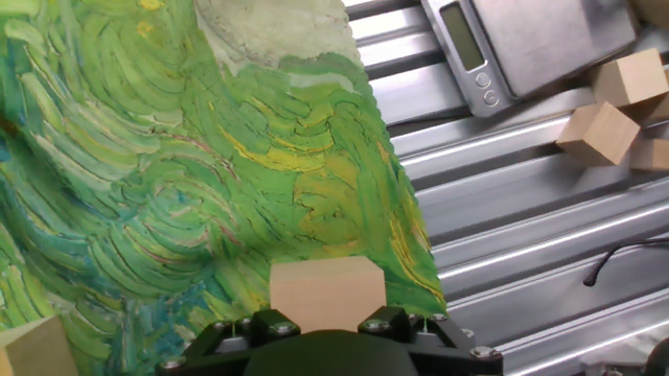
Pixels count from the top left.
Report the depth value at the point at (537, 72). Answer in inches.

I'd estimate 11.8in.

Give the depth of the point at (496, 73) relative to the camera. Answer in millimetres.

Around 300mm.

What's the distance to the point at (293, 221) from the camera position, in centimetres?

Estimated at 28.4cm.

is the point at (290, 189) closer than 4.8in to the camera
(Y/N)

N

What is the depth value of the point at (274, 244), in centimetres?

It's 28.6cm away.

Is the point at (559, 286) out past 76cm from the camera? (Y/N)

N

